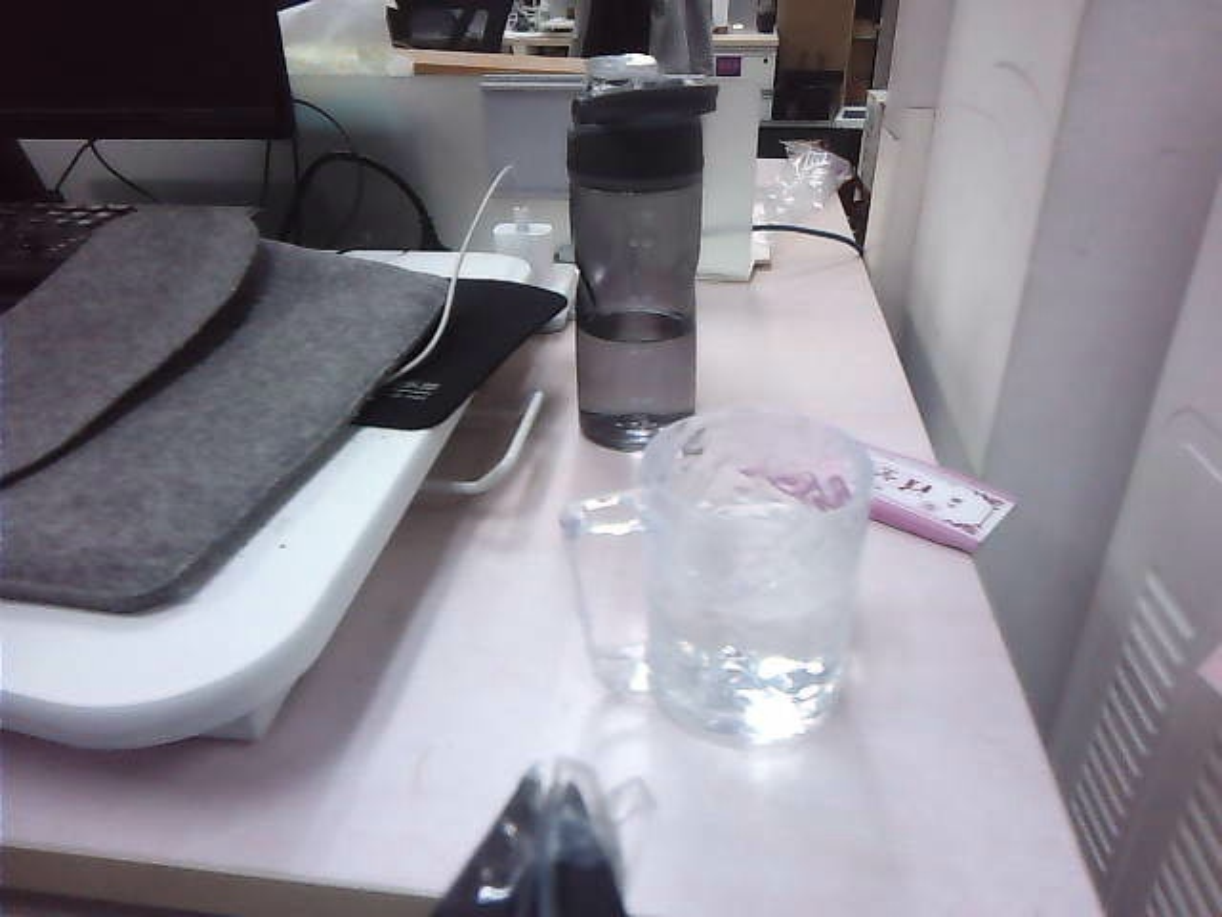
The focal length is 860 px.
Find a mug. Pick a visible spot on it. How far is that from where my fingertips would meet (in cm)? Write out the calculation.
Where the fingertips would meet: pixel (542, 808), depth ≈ 9.5 cm
Mug: pixel (722, 619), depth ≈ 28.6 cm
Forward = object depth − fingertip depth = 28.6 − 9.5 = 19.1 cm
Right of the fingertips ≈ 4.1 cm
Down from the fingertips ≈ 1.5 cm
Total distance = √(forward² + right² + down²) = √(19.1² + 4.1² + 1.5²) = 19.6 cm
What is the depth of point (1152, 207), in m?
0.414
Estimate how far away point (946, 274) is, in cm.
63.3
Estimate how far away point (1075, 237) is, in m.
0.430
